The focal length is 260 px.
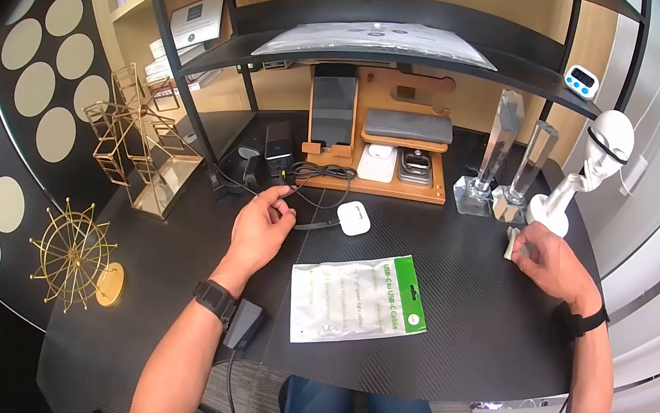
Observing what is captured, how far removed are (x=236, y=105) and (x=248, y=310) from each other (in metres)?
0.617

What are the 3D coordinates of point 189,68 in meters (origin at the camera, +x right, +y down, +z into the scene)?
(-0.234, -0.233, 0.337)

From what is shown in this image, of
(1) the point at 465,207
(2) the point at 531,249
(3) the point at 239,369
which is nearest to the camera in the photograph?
(2) the point at 531,249

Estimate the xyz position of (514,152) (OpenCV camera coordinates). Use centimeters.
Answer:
(42.0, -13.5, 47.3)

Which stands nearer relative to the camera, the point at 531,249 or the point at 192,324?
the point at 192,324

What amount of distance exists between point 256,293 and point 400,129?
35.6 centimetres

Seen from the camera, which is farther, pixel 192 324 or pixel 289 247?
pixel 289 247

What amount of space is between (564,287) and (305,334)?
35.7cm

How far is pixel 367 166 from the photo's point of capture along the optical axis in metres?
0.456

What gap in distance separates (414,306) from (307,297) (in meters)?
0.143

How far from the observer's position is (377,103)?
1.484ft

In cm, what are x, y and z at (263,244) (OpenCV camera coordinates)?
(-9.1, 5.0, 34.0)

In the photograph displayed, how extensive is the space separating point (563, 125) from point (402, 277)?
0.681m

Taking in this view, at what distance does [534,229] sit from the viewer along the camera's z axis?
0.301m

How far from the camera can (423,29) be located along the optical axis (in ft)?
1.154

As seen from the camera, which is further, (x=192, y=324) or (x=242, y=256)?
(x=242, y=256)

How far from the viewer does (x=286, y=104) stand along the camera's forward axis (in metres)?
0.734

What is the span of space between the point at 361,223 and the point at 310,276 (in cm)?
11.2

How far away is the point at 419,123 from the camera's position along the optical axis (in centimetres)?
42.4

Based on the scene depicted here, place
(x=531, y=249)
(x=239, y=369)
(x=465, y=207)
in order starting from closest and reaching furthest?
(x=531, y=249) < (x=465, y=207) < (x=239, y=369)

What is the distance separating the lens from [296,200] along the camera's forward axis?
441 mm

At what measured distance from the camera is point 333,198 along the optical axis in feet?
1.483

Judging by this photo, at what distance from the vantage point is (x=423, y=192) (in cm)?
42.8
